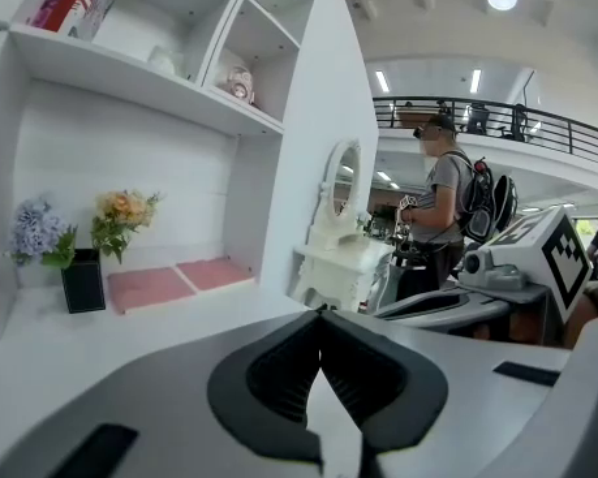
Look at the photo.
Point column 158, row 186 sits 0.52 m from the camera.
From where the picture was taken, point column 485, row 149 is about 2.28 m away.
Taking depth into account, point column 226, row 309 and point column 158, row 186 are 0.41 m apart.
